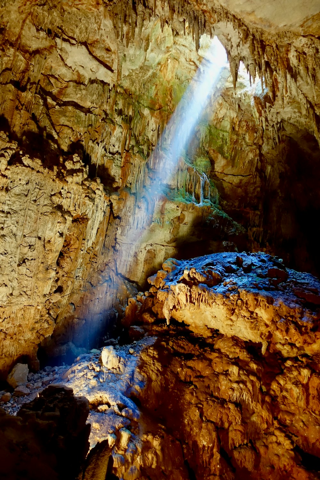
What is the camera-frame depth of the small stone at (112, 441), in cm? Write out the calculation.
Edges: (109, 434), (112, 448)
Actual span across the line of sight: about 20.8 cm
Span in pixels = sqrt((112 - 109)^2 + (448 - 434)^2) = 14 px
Focal length: about 270 px
Distance = focal length * actual span / span in pixels = 270 * 20.8 / 14 = 401.1 cm
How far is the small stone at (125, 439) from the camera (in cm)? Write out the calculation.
Edges: (124, 427), (124, 448)
Actual span across the line of sight: about 31.9 cm
Span in pixels = 448 - 427 = 21 px
Distance = focal length * actual span / span in pixels = 270 * 31.9 / 21 = 410.1 cm
